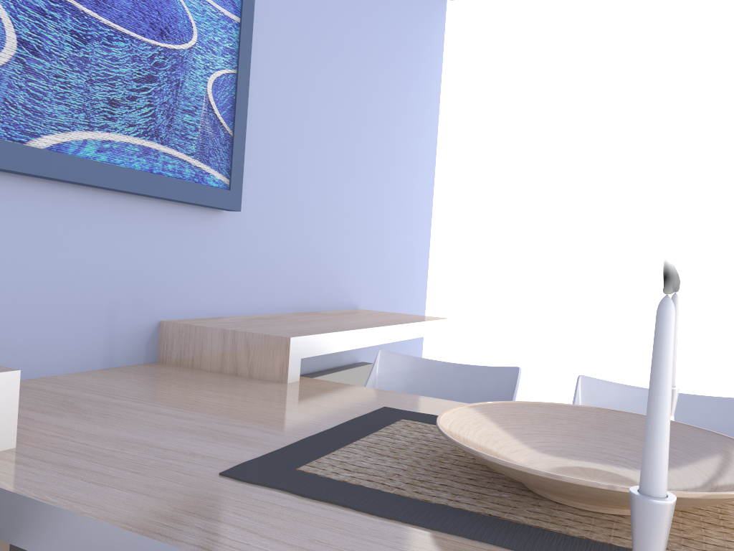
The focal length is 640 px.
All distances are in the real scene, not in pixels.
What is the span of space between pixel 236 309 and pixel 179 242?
1.19ft

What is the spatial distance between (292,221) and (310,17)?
81 centimetres

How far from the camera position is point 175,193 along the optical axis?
1.81 meters

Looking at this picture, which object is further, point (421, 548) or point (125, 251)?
point (125, 251)

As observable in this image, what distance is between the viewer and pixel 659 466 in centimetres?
59

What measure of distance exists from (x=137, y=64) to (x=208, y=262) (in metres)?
0.65

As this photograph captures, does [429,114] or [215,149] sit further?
[429,114]

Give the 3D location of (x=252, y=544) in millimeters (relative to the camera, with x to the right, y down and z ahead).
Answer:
(-128, 302, 712)

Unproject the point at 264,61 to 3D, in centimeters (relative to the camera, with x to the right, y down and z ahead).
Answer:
(-36, -76, 226)

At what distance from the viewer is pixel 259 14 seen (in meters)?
2.21

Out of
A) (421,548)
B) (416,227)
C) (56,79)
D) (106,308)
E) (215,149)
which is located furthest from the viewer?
(416,227)

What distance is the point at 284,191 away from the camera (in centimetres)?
242

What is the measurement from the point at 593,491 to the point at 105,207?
1402 millimetres

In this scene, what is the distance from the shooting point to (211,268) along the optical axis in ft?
6.81

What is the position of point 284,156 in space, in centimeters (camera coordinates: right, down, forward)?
(-31, -45, 240)

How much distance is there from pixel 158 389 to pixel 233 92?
99 centimetres

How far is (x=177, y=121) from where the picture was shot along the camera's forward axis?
1.80 metres

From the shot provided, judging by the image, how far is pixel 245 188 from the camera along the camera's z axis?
2.21 meters

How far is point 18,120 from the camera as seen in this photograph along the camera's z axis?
1.38 metres

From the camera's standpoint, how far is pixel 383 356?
6.40ft

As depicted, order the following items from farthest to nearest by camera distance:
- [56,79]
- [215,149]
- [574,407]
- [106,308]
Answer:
[215,149], [106,308], [56,79], [574,407]

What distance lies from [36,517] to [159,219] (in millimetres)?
1173

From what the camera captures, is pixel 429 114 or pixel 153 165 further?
pixel 429 114
